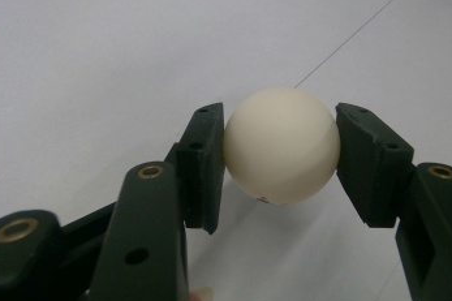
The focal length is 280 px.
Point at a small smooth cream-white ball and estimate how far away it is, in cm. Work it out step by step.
Pixel: (282, 141)
Opposite edges: (224, 146), (339, 146)
Span in pixels = 339 − 224 = 115 px
Physical span ≈ 4.2 cm
Distance = focal length × physical span ÷ span in pixels = 280 × 4.2 ÷ 115 = 10.2 cm
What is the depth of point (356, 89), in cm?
16.0
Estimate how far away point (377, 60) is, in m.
0.172
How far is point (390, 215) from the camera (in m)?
0.087
